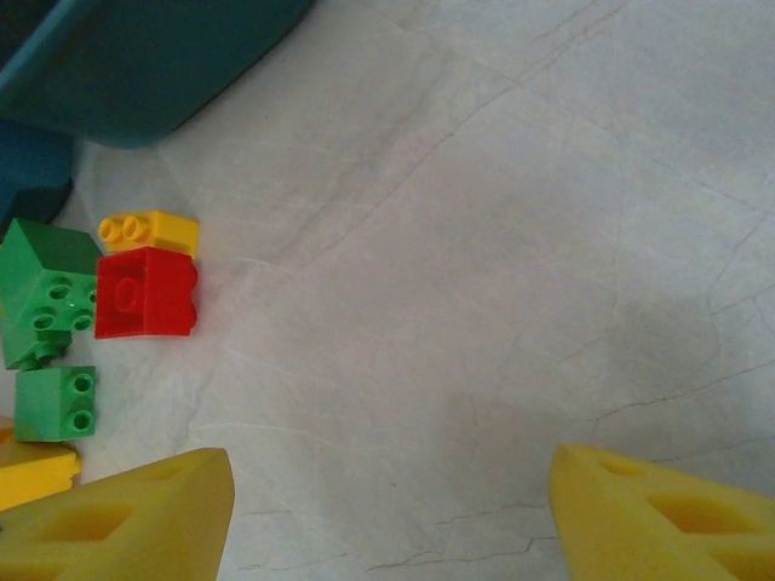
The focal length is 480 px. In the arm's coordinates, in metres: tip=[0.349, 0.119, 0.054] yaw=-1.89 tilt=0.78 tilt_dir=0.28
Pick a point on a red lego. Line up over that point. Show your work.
Red lego: at (147, 294)
Going straight down, the gripper lands at: (463, 442)
Error right in the picture: about -0.104 m
Error up in the picture: about 0.046 m
Picture right, in the arm's axes = (cos(yaw), sin(yaw)) = (cos(-1.89), sin(-1.89)) = (-0.314, -0.949)
Picture up, in the arm's axes = (-sin(yaw), cos(yaw)) = (0.949, -0.314)
Move = error right * picture right + error up * picture up = -0.104 * (-0.314, -0.949) + 0.046 * (0.949, -0.314) = (0.076, 0.084) m
Goal = tip + move = (0.349, 0.119) + (0.076, 0.084) = (0.425, 0.203) m
Length of the move = sqrt(0.076^2 + 0.084^2) = 0.113 m
Lined up to begin with (within 0.02 m)? 0.113 >= 0.02, so no
